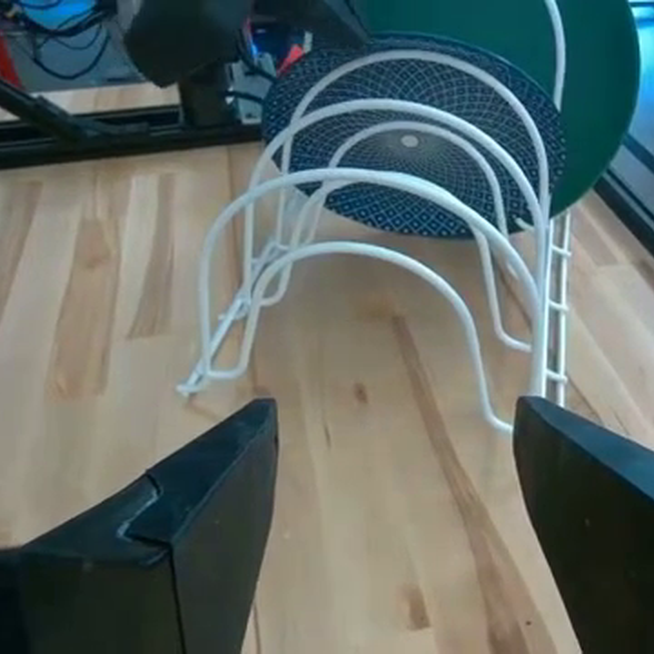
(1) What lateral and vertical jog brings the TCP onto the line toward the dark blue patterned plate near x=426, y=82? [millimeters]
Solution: Right by 29 millimetres / up by 65 millimetres
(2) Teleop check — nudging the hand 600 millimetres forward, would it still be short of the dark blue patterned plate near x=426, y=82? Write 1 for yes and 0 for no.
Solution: 0
